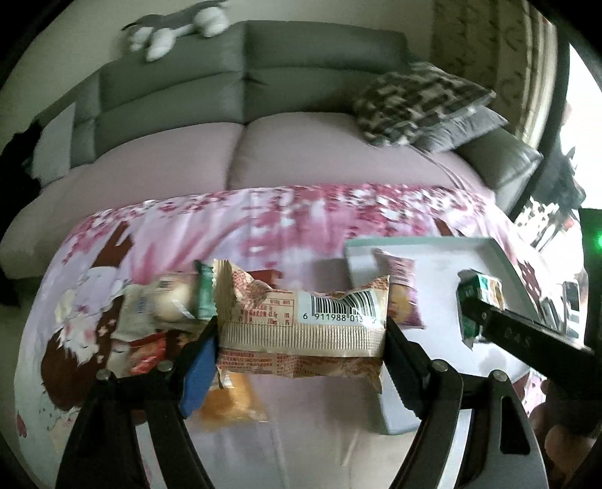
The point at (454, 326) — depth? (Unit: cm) The depth is 24 centimeters.
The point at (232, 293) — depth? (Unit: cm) The depth is 10 centimeters.
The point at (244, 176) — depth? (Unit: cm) The depth is 49 centimeters.
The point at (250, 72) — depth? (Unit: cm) The depth is 73 centimeters.
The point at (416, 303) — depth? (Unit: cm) The depth is 23 centimeters.
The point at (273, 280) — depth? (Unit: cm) The depth is 26 centimeters.
